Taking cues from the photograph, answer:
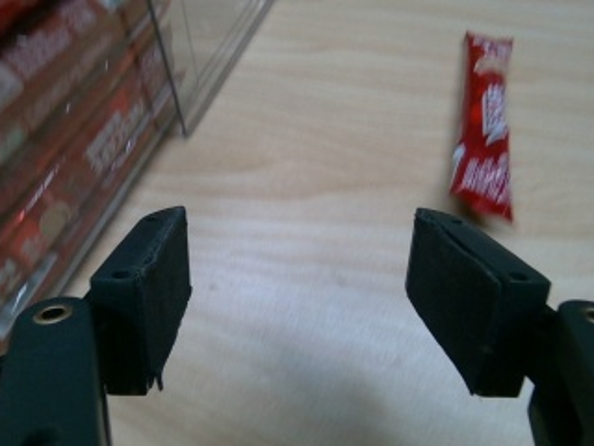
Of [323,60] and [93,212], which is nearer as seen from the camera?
[93,212]

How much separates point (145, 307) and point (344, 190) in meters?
0.123

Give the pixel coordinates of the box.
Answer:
(199, 56)

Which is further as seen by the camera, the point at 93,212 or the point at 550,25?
the point at 550,25

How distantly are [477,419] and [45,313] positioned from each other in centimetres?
12.3

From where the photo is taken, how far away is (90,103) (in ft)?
0.444

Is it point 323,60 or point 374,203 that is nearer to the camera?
point 374,203

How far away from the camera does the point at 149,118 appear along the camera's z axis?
17.3cm

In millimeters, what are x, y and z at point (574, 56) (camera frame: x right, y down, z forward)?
(156, -94, 238)

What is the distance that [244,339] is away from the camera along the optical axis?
138mm

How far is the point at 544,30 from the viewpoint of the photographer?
0.254 m

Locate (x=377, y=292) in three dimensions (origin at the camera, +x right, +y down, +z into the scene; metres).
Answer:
(0.029, 0.025, 0.150)

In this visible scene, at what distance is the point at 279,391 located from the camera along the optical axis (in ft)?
0.423

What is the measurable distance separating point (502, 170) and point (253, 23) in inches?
7.13

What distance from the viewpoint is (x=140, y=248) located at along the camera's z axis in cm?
7.6

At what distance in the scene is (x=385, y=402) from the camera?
0.128 m

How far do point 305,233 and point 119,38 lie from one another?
0.101 meters

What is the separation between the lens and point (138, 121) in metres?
0.166
